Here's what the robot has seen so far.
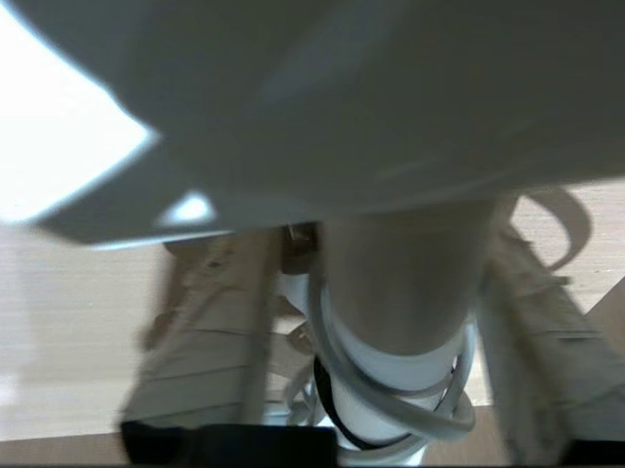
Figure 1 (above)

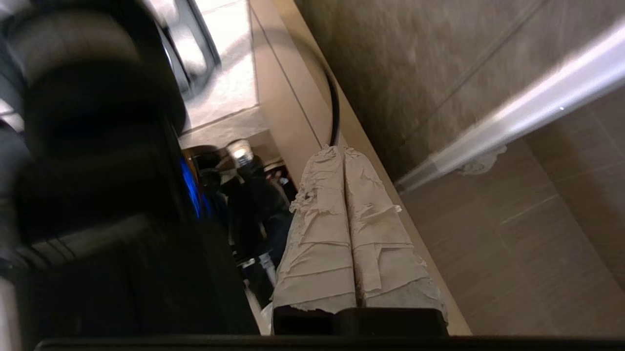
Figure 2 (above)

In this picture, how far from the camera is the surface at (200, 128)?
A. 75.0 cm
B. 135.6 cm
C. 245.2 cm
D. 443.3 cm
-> B. 135.6 cm
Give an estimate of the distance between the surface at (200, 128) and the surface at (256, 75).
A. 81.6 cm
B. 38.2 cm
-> B. 38.2 cm
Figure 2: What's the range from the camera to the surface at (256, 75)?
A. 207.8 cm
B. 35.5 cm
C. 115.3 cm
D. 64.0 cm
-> C. 115.3 cm
